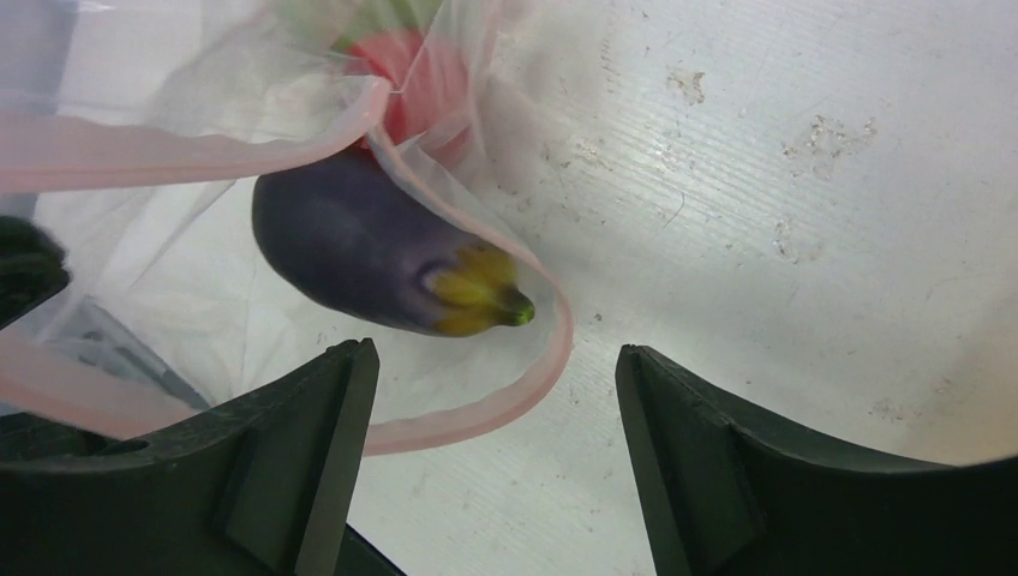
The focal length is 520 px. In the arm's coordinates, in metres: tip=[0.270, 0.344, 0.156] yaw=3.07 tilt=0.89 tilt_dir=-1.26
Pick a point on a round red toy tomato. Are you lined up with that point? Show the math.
Round red toy tomato: at (421, 66)
Where the gripper would land, going straight down: (611, 304)
Offset right in the image ≈ -0.100 m
Offset up in the image ≈ 0.131 m
Image right, in the arm's axes = (cos(yaw), sin(yaw)) = (cos(3.07), sin(3.07)) = (-0.997, 0.072)
Image up, in the arm's axes = (-sin(yaw), cos(yaw)) = (-0.072, -0.997)
Move = offset right * image right + offset up * image up = -0.100 * (-0.997, 0.072) + 0.131 * (-0.072, -0.997) = (0.090, -0.138) m
Goal = tip + move = (0.270, 0.344) + (0.090, -0.138) = (0.360, 0.206) m
Length of the move = sqrt(0.090^2 + (-0.138)^2) = 0.165 m
Lined up (within 0.02 m)? 0.165 >= 0.02, so no
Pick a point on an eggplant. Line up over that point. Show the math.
Eggplant: at (361, 249)
Where the gripper would land, going straight down: (611, 304)
Offset right in the image ≈ -0.070 m
Offset up in the image ≈ 0.029 m
Image right, in the arm's axes = (cos(yaw), sin(yaw)) = (cos(3.07), sin(3.07)) = (-0.997, 0.072)
Image up, in the arm's axes = (-sin(yaw), cos(yaw)) = (-0.072, -0.997)
Move = offset right * image right + offset up * image up = -0.070 * (-0.997, 0.072) + 0.029 * (-0.072, -0.997) = (0.068, -0.034) m
Goal = tip + move = (0.270, 0.344) + (0.068, -0.034) = (0.338, 0.310) m
Length of the move = sqrt(0.068^2 + (-0.034)^2) = 0.076 m
Lined up to begin with (within 0.02 m)? 0.076 >= 0.02, so no
